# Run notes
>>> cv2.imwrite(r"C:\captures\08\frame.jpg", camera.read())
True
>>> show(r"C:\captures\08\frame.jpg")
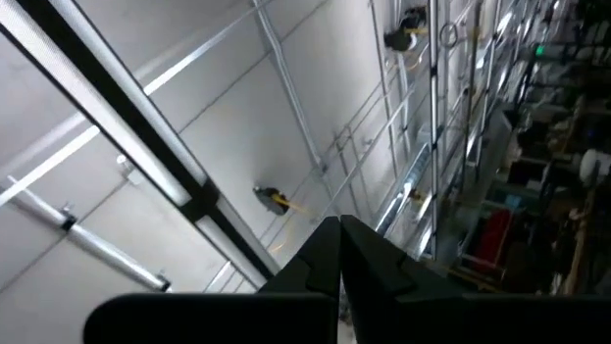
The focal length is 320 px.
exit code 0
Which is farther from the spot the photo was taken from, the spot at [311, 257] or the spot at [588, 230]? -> spot at [588, 230]
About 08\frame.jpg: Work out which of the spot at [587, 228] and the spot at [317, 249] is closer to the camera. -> spot at [317, 249]
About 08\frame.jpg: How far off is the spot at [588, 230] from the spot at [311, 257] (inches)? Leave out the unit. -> 126.5
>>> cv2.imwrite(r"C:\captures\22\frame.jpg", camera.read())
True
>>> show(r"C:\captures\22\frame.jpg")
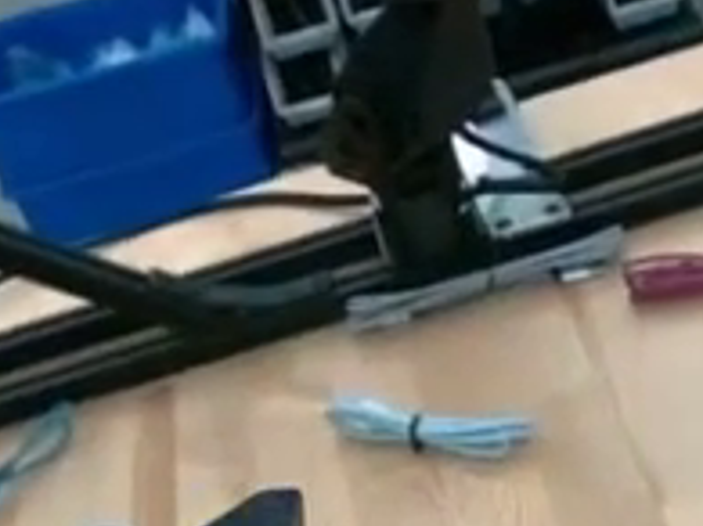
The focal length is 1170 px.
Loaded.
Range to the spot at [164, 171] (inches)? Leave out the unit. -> 92.5
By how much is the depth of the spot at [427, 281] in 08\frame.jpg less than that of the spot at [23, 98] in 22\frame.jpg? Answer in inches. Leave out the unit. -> 86.9
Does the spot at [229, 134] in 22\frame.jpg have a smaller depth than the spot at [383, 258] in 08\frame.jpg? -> No
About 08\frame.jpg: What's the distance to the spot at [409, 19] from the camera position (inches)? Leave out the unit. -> 91.9
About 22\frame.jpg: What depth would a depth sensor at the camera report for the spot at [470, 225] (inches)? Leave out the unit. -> 27.0
